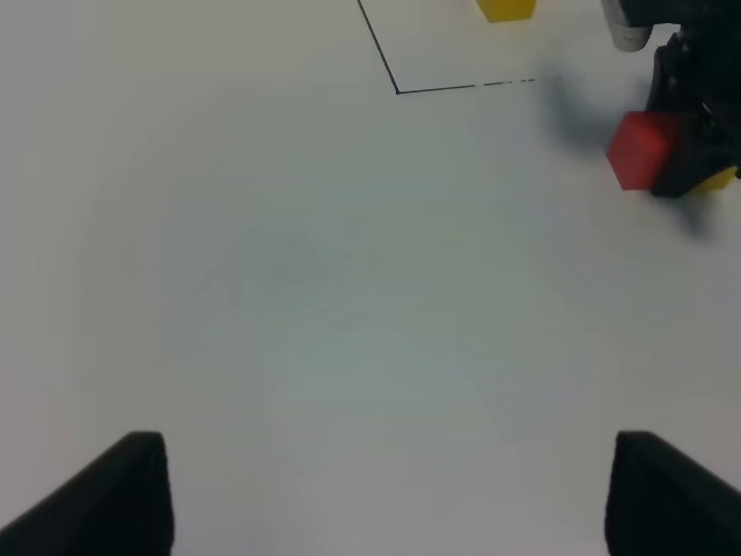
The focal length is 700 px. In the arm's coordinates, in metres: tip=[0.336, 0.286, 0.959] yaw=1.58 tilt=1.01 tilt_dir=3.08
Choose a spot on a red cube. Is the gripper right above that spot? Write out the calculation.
Red cube: pixel (637, 150)
Spot straight below the gripper: below the image
Error right in the image ≈ 0.191 m
Error up in the image ≈ 0.286 m
Image right, in the arm's axes = (cos(yaw), sin(yaw)) = (cos(1.58), sin(1.58)) = (-0.009, 1.000)
Image up, in the arm's axes = (-sin(yaw), cos(yaw)) = (-1.000, -0.009)
Move = error right × image right + error up × image up = 0.191 × (-0.009, 1.000) + 0.286 × (-1.000, -0.009) = (-0.288, 0.188) m
Goal = tip + move = (0.336, 0.286) + (-0.288, 0.188) = (0.048, 0.474) m
Length of the move = √((-0.288)² + 0.188²) = 0.344 m
Lined up (within 0.02 m)? 0.344 ≥ 0.02, so no
